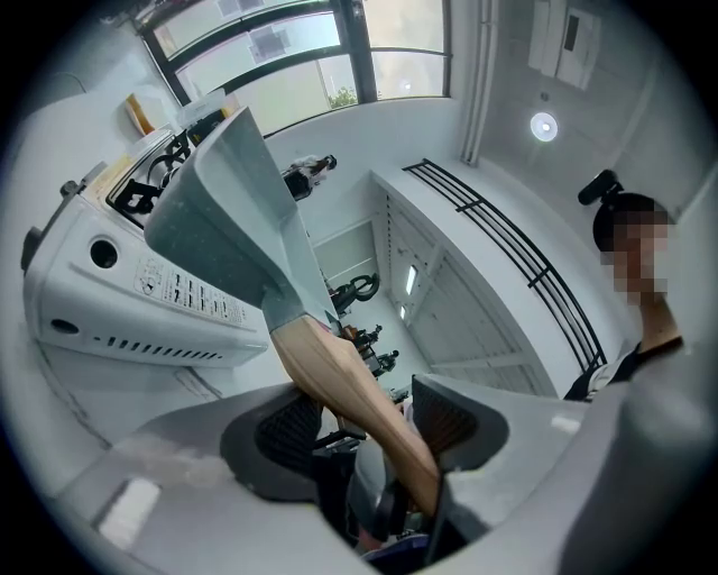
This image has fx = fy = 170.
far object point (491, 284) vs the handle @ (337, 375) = point (491, 284)
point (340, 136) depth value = 2.09m
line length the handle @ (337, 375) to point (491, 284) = 2.15m
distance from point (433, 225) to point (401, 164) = 1.76m
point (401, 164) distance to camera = 2.85m
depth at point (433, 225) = 2.12m
